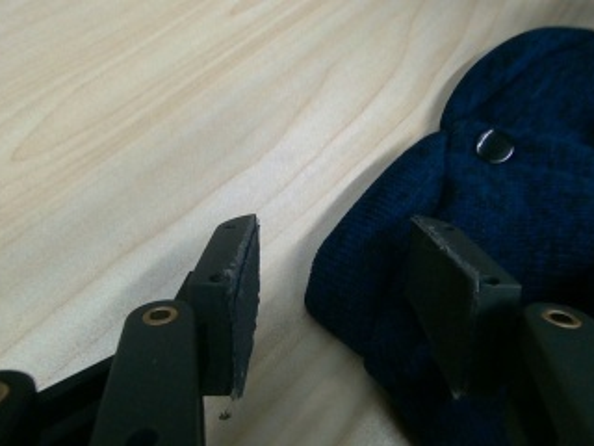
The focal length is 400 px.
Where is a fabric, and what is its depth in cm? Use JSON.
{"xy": [576, 212], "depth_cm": 9.9}
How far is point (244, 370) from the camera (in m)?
0.081
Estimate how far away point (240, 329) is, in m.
0.078
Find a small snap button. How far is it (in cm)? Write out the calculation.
Location: (492, 147)
Edge pixels: (477, 138), (511, 155)
Size in pixels = sqrt((511 - 477)^2 + (155 - 138)^2) = 38 px
True size: about 1.1 cm
Depth = focal length * true size / size in pixels = 400 * 1.1 / 38 = 11.6 cm
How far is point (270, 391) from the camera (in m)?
0.112
